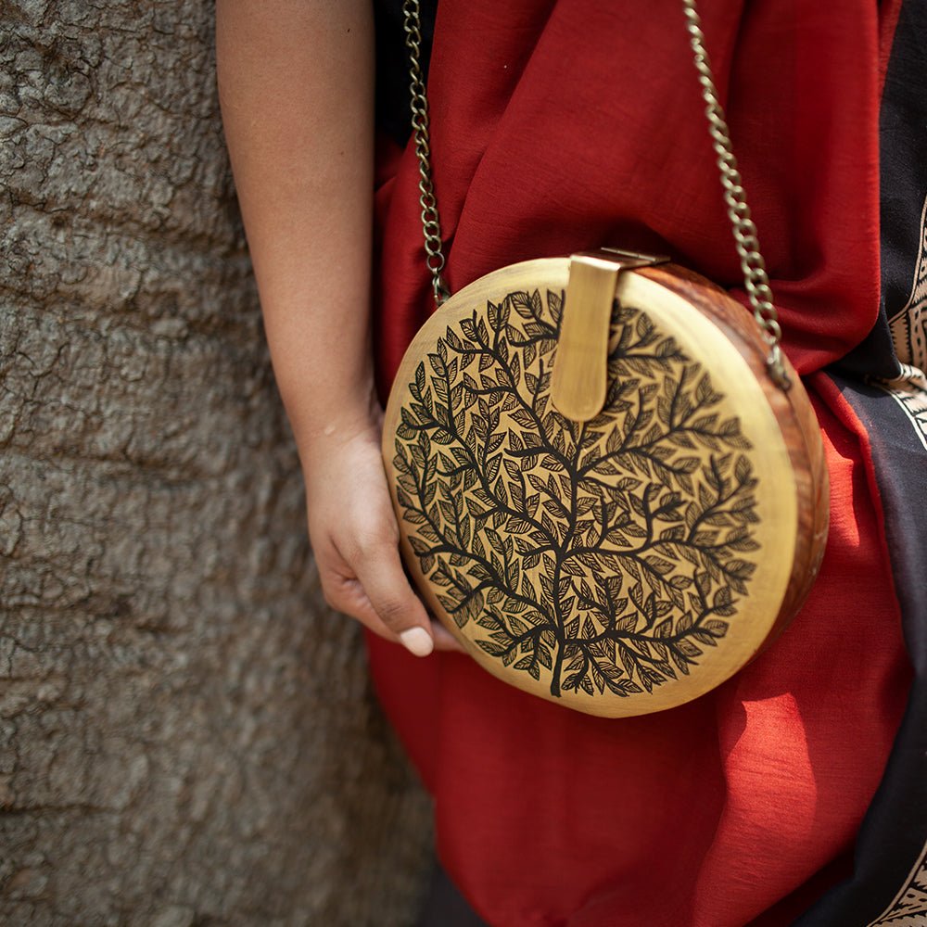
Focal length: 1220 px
Checking the wooden clutch bag at (605,492) against the point at (389,103), the farther from the camera turns out to be the point at (389,103).
Straight-line distance, the bag latch at (590,329) to the wooden clutch bag at (605,492): 7 cm.
The distance between the lens and the bag latch is 46 cm.
In camera coordinates, the point at (3,567) has a depth of 56 cm.
In camera coordinates, the point at (516,27) has a depth of 50 cm.
